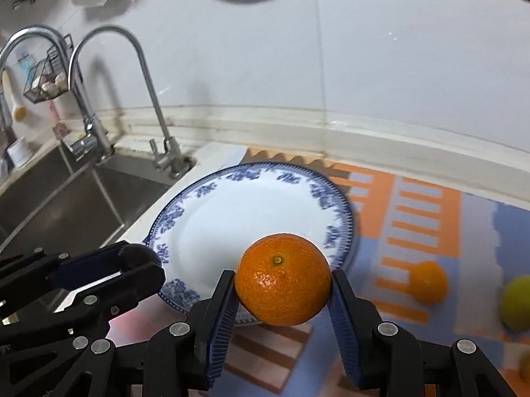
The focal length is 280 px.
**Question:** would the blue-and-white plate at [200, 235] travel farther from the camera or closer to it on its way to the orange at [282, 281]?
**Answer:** closer

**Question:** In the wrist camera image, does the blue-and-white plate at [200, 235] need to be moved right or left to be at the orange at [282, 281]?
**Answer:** right

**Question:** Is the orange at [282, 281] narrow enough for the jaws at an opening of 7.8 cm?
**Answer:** yes

